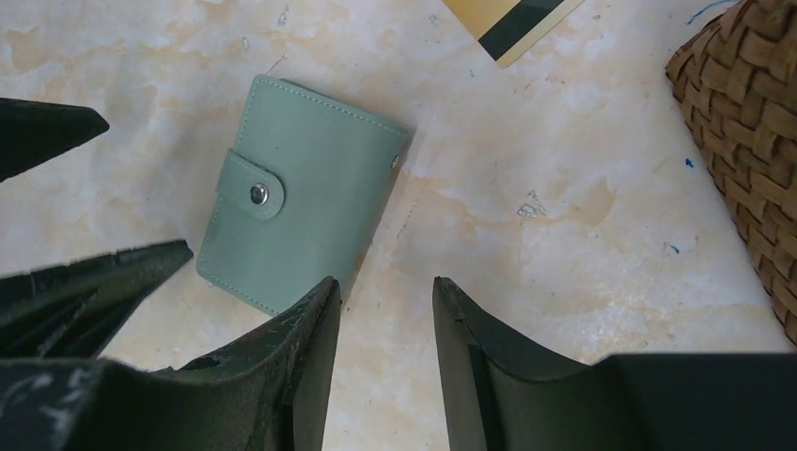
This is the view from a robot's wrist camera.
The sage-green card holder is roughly 8 cm across.
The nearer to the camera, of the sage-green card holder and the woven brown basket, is the woven brown basket.
